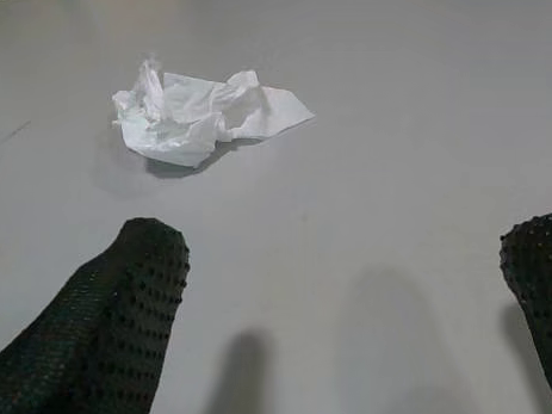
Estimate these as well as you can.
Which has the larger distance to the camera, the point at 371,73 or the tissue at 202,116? The point at 371,73
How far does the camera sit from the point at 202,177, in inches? ~8.0 in
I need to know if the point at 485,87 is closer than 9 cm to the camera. No
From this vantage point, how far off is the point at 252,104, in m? ~0.209 m
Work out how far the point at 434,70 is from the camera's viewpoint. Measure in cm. ~22.7 cm
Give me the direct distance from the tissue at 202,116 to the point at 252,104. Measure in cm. ~2.2 cm
